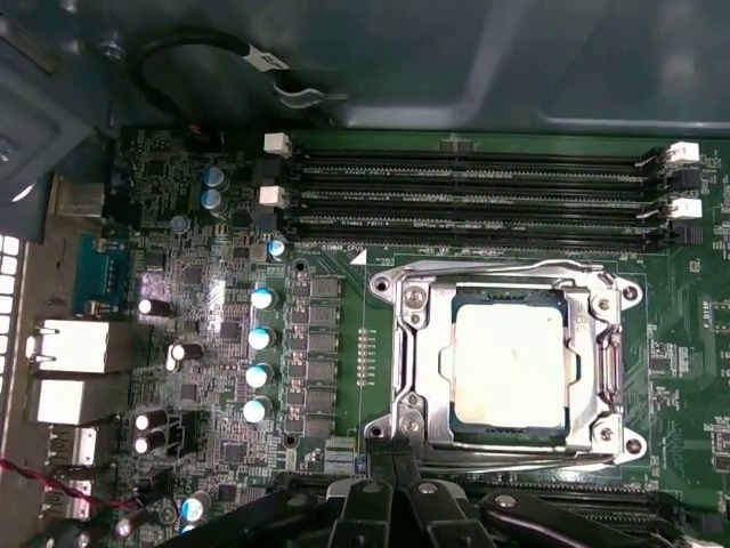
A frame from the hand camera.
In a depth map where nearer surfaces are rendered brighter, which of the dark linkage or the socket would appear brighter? the dark linkage
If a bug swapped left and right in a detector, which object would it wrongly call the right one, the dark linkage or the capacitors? the capacitors
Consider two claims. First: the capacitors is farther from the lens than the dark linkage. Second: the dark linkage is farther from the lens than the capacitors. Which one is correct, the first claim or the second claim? the first claim
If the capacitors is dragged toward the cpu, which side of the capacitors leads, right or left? right
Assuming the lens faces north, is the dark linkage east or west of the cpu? west
